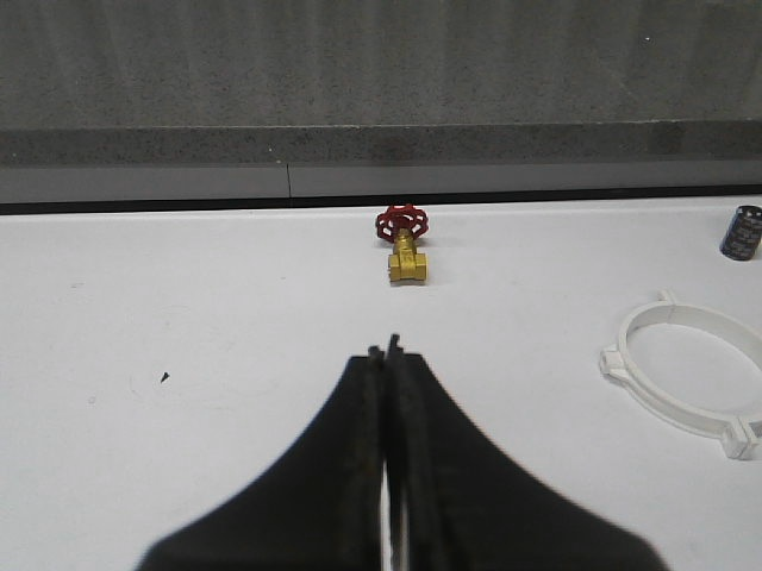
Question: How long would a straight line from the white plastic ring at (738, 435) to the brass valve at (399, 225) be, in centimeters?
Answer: 31.6 cm

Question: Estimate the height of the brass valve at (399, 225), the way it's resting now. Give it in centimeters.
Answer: 4.0 cm

